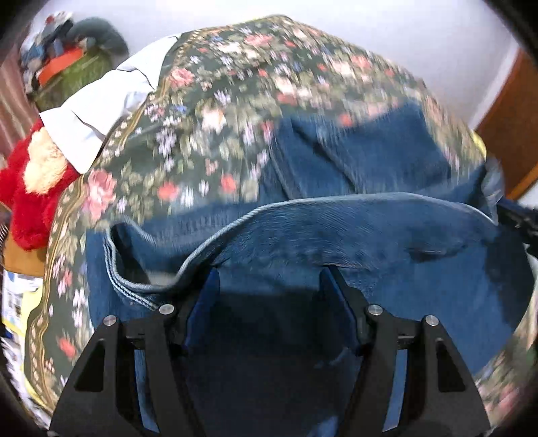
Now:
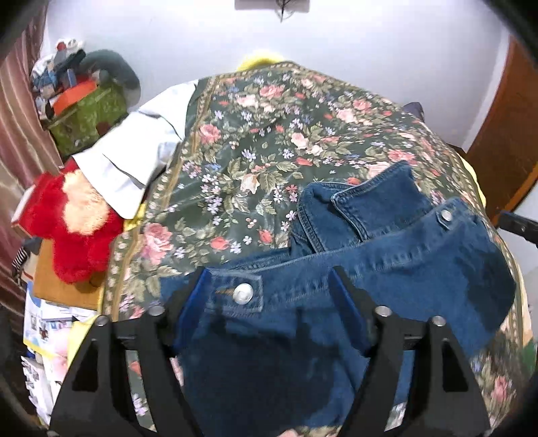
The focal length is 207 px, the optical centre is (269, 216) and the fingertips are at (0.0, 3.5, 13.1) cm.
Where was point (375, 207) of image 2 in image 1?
[376, 153]
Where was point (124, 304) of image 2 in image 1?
[56, 267]
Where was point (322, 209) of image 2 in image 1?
[304, 149]
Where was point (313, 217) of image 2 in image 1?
[292, 158]
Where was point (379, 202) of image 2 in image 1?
[381, 147]
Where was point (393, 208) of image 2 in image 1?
[399, 156]
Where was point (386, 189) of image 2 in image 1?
[391, 131]
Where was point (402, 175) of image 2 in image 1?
[411, 116]
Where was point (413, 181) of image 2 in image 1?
[424, 125]
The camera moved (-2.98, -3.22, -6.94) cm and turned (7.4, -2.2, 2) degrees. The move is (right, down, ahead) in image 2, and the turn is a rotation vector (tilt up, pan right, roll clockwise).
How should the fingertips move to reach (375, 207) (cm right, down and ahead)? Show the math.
Match in image 1: (376, 153)
Lens distortion: too large to triangulate
Depth by eye ≈ 25.1 cm
Right of the camera ≈ 14.3 cm
Down from the camera ≈ -1.1 cm
From the fingertips = (right, down, depth) − fingertips = (14.3, -1.1, 25.1) − (0.0, 3.5, 13.1) = (14.3, -4.6, 12.0) cm
Would the fingertips close on that exact spot? no
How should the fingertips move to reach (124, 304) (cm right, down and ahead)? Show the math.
Match in image 1: (56, 267)
Lens distortion: too large to triangulate
Depth by eye ≈ 18.2 cm
Right of the camera ≈ -17.1 cm
Down from the camera ≈ 10.4 cm
From the fingertips = (right, down, depth) − fingertips = (-17.1, 10.4, 18.2) − (0.0, 3.5, 13.1) = (-17.1, 6.9, 5.1) cm
Would the fingertips close on that exact spot? no
